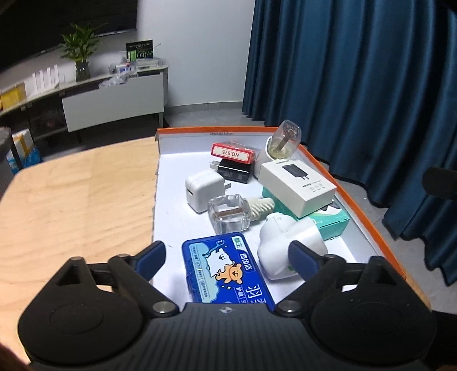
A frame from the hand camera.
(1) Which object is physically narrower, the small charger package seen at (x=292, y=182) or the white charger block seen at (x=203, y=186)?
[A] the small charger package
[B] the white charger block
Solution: B
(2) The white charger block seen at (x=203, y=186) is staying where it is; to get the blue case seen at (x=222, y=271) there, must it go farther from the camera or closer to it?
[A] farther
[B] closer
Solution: A
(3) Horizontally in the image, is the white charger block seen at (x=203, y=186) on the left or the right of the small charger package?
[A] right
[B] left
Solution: B
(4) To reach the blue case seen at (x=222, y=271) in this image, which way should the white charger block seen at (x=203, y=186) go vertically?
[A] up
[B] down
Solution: B
